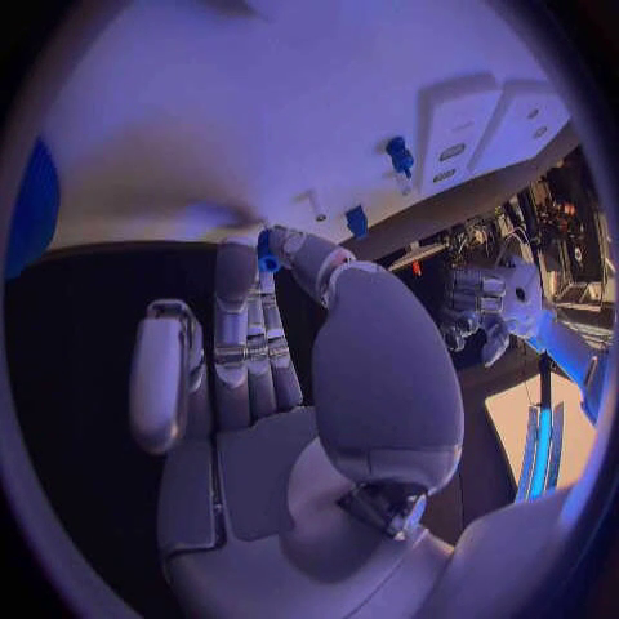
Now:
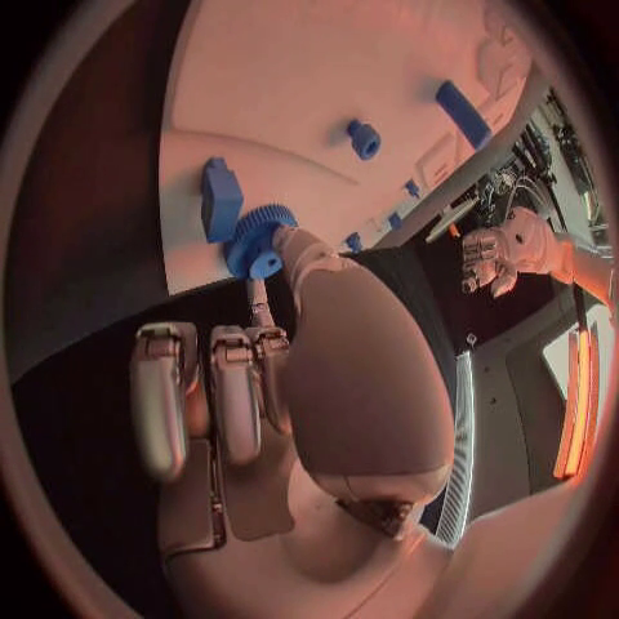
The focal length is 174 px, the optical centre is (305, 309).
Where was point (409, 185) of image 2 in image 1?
[396, 145]
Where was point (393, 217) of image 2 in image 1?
[357, 213]
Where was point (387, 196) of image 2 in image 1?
[345, 148]
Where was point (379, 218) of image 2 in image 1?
[328, 204]
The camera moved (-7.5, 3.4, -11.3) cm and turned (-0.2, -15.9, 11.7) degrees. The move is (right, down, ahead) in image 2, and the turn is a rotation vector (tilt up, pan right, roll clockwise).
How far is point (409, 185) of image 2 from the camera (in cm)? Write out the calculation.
In image 1: (396, 145)
Lens distortion: too large to triangulate
Depth by eye ≈ 17.7 cm
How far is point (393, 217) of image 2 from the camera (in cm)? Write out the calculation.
In image 1: (357, 213)
Lens distortion: too large to triangulate
Depth by eye ≈ 25.4 cm
